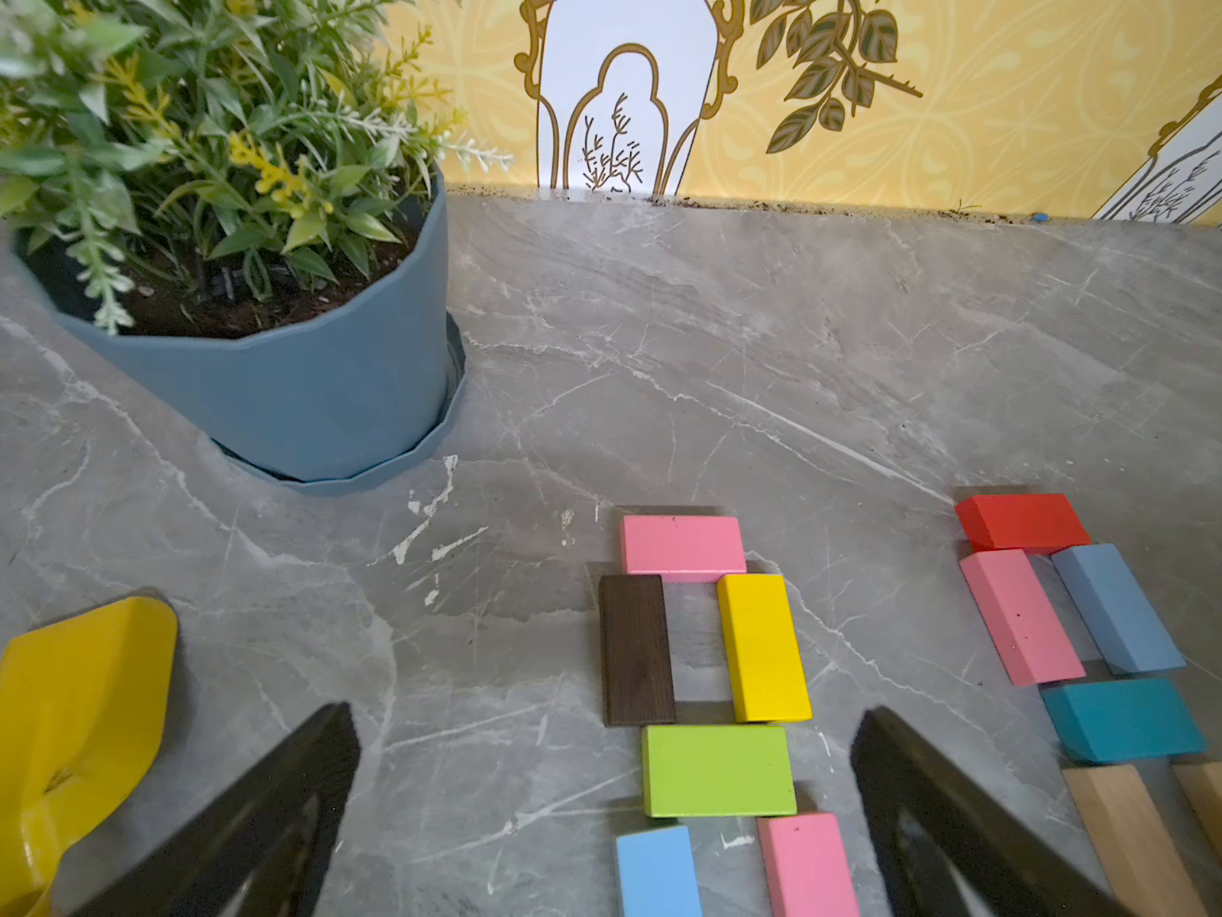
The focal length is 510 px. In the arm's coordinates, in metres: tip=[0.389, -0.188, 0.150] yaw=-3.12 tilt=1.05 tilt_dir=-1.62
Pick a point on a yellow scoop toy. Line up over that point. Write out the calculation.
Yellow scoop toy: pixel (57, 746)
Where the gripper would land: (552, 769)
Gap right in the picture ≈ -0.174 m
Gap up in the picture ≈ 0.004 m
Picture right, in the arm's axes = (cos(yaw), sin(yaw)) = (cos(-3.12), sin(-3.12)) = (-1.000, -0.022)
Picture up, in the arm's axes = (-sin(yaw), cos(yaw)) = (0.022, -1.000)
Move = gap right × picture right + gap up × picture up = -0.174 × (-1.000, -0.022) + 0.004 × (0.022, -1.000) = (0.174, 0.000) m
Goal = tip + move = (0.389, -0.188) + (0.174, 0.000) = (0.563, -0.188) m
Distance to move = √(0.174² + 0.000²) = 0.174 m
Already lined up (within 0.02 m)? 0.174 ≥ 0.02, so no
